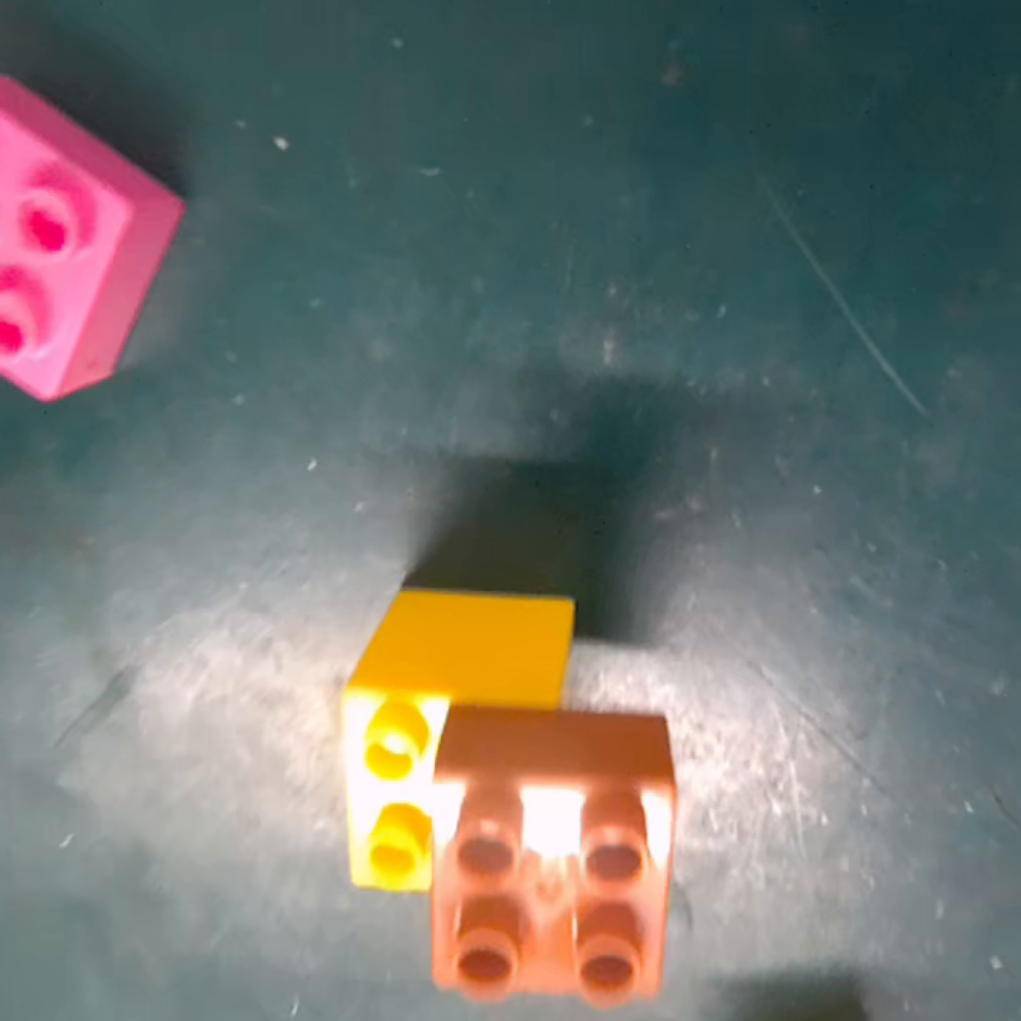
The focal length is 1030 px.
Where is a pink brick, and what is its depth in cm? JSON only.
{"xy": [20, 224], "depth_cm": 14.7}
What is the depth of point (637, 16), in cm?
15.1
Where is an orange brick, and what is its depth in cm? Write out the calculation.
Position in the image: (551, 786)
Edge pixels: (436, 850), (671, 863)
Span in the image = sqrt((671 - 436)**2 + (863 - 850)**2) = 235 px
Actual span ~ 3.1 cm
Distance from the camera = focal length * actual span / span in the image = 1030 * 3.1 / 235 = 13.6 cm
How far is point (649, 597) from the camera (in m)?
0.183
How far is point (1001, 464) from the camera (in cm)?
17.0
